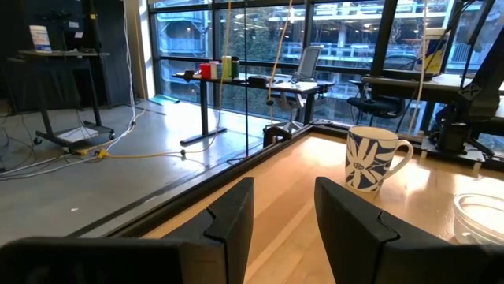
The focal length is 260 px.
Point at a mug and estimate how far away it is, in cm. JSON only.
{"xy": [373, 143], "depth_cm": 43.6}
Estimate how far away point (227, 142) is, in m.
3.02
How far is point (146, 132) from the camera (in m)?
3.21
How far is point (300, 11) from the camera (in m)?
3.18
